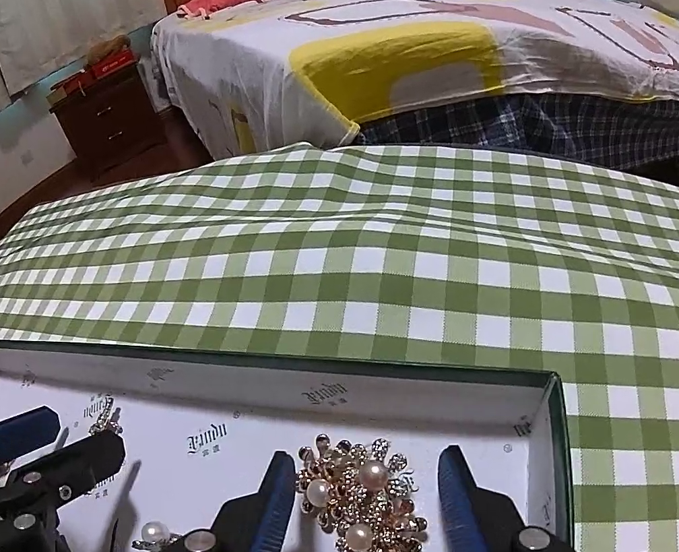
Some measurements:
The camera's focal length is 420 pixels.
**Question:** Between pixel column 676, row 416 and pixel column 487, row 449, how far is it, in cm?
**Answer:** Close to 8.9 cm.

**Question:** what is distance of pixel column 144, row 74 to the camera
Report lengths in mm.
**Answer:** 1760 mm, roughly.

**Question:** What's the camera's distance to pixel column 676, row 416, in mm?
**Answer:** Estimated at 121 mm.

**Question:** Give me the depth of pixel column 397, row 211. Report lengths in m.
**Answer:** 0.254 m from the camera.

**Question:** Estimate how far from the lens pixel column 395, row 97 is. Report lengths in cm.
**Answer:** About 37.0 cm.

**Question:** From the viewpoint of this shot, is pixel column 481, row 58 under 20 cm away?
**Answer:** No

